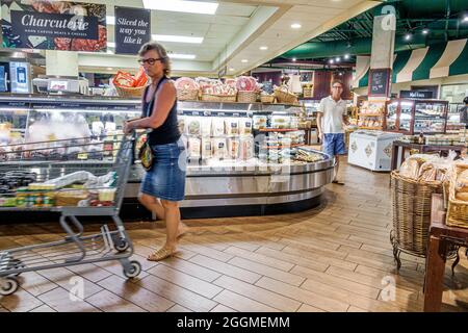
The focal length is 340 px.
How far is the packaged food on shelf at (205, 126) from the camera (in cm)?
428.5
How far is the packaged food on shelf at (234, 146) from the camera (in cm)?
437.5
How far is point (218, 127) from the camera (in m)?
4.328
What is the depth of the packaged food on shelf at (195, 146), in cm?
419.9
